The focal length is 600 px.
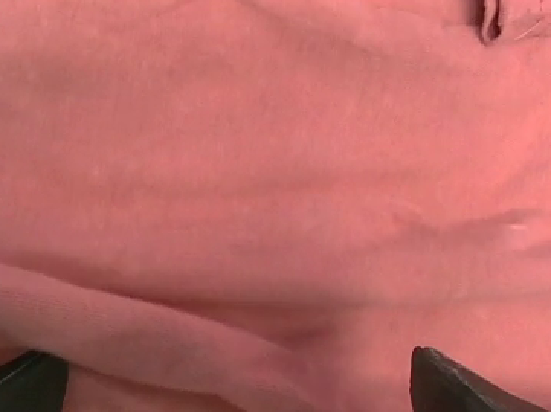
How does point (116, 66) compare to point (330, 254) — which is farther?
point (330, 254)

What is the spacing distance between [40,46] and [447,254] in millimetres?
125

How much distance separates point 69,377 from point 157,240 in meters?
0.04

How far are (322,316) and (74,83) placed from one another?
91 millimetres

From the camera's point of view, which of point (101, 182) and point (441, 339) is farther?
point (441, 339)

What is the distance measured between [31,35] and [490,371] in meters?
0.16

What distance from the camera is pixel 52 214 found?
0.477 feet

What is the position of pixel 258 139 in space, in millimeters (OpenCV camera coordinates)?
(-5, -17, 162)

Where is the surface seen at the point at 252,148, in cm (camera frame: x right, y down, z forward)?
(-0.6, -1.5, 16.1)

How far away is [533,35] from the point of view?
0.615ft

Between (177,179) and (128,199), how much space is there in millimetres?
13

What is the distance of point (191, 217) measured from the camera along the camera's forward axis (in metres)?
0.16

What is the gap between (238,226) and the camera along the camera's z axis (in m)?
0.16

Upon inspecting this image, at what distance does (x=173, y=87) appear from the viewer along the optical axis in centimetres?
15.4

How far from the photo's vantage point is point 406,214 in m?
0.18

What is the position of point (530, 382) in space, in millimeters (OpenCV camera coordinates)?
(83, 57, 188)

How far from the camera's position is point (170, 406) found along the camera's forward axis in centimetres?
15.8

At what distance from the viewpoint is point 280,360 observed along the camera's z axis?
0.16 metres

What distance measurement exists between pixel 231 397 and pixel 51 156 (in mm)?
76

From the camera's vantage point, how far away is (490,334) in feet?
0.61

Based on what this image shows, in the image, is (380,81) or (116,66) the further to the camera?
(380,81)
